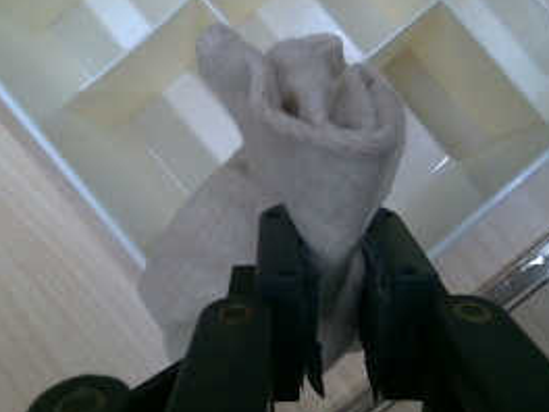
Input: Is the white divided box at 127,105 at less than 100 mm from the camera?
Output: no
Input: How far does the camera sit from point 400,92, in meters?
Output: 0.202 m
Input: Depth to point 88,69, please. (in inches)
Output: 8.2 in
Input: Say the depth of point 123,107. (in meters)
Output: 0.195 m
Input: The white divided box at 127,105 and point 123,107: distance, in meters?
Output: 0.002 m
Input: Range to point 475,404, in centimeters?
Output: 5.3 cm
